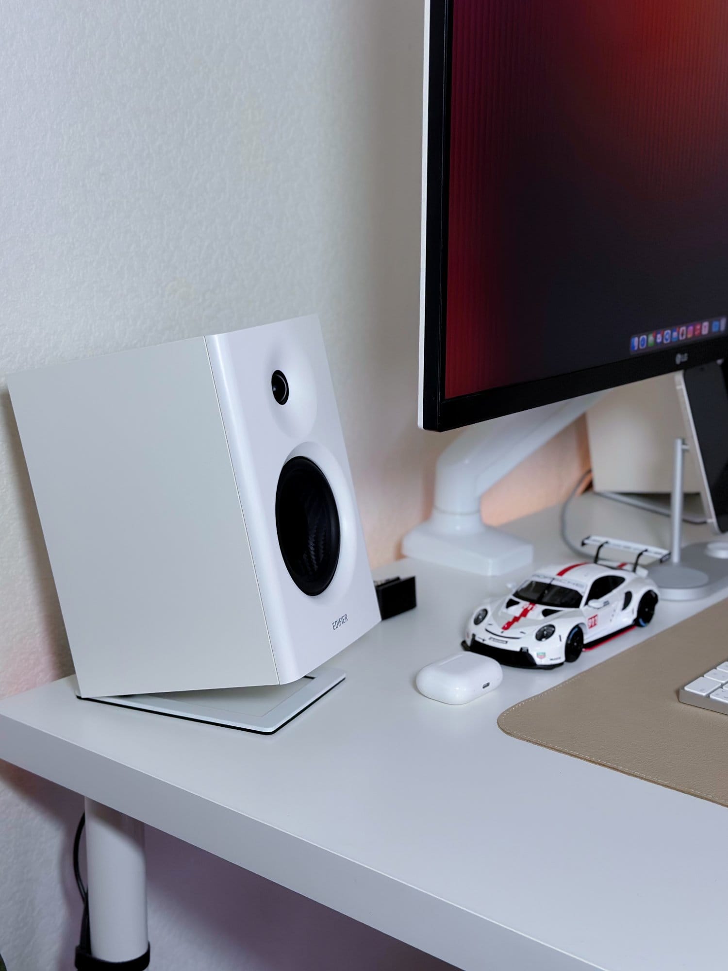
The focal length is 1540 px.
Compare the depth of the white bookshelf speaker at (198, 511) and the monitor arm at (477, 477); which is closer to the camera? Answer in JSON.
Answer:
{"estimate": "white bookshelf speaker"}
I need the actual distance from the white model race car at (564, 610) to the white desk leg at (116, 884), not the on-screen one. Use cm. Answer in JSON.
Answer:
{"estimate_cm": 36.9}
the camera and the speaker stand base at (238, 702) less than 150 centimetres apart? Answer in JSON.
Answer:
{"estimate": true}
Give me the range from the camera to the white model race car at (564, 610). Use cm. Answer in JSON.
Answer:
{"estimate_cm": 111.3}
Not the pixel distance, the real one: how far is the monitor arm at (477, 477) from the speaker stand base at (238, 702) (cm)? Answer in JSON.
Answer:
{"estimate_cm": 39.5}
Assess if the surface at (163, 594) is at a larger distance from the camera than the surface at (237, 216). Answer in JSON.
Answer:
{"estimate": false}
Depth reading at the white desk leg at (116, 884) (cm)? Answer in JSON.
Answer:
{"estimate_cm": 106.7}
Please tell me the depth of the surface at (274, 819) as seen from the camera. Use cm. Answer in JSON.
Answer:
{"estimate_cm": 90.7}
